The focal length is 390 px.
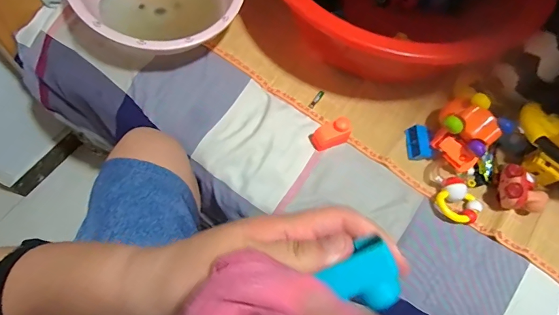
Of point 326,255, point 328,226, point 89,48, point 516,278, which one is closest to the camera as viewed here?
point 326,255

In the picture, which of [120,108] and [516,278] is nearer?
[516,278]

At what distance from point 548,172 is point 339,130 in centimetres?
35.1

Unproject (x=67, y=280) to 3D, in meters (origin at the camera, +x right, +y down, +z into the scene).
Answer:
(-0.144, 0.083, 0.263)

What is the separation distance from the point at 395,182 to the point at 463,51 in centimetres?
24.0

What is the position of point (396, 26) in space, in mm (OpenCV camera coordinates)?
(252, -283, 840)

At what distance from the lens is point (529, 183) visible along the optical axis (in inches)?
24.65

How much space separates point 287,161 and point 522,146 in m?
0.42

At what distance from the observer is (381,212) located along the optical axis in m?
0.66

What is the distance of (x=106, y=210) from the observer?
0.57 metres

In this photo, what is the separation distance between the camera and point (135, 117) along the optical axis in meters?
0.76

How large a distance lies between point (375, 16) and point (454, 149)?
36.3 cm

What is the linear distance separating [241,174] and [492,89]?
48.9 cm

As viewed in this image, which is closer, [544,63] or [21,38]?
[544,63]

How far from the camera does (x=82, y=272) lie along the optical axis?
0.26 metres

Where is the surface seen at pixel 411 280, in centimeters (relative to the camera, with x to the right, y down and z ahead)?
(21.6, 20.0, 63.4)

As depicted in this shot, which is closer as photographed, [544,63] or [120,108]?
[544,63]

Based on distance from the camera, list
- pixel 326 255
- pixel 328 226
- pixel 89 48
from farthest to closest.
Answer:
pixel 89 48 > pixel 328 226 > pixel 326 255

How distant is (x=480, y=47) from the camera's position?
62.2 cm

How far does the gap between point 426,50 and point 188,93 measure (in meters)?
0.43

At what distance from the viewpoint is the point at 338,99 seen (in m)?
0.75

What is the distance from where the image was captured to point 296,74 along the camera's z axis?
2.600ft

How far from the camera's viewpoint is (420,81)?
2.512ft
